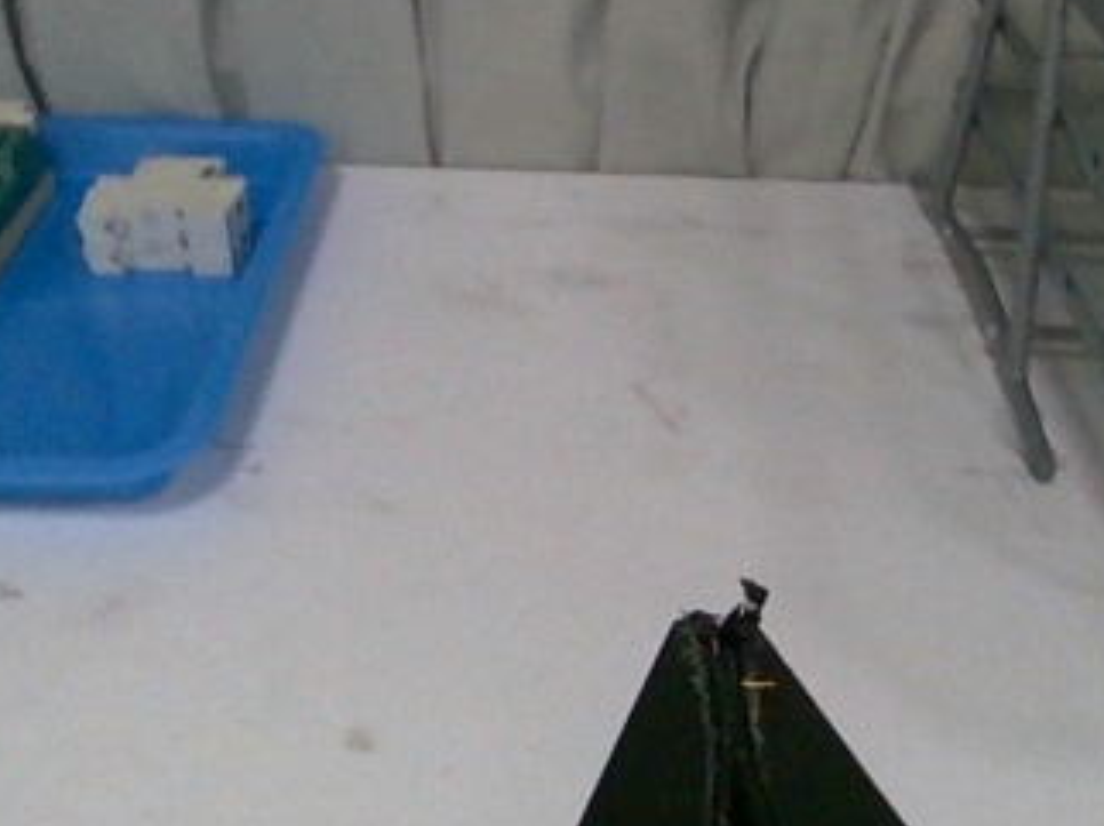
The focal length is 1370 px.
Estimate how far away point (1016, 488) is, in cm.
55.9
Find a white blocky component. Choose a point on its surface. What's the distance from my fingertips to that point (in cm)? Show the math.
Where the fingertips would meet: at (692, 621), depth ≈ 10.2 cm
White blocky component: at (180, 210), depth ≈ 66.8 cm
Ahead = object depth − fingertip depth = 66.8 − 10.2 = 56.6 cm
Right of the fingertips ≈ -20.0 cm
Down from the fingertips ≈ -8.1 cm
Total distance = √(ahead² + right² + down²) = √(56.6² + (-20.0)² + (-8.1)²) = 60.6 cm
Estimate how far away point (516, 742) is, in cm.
44.3
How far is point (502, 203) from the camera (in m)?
0.76
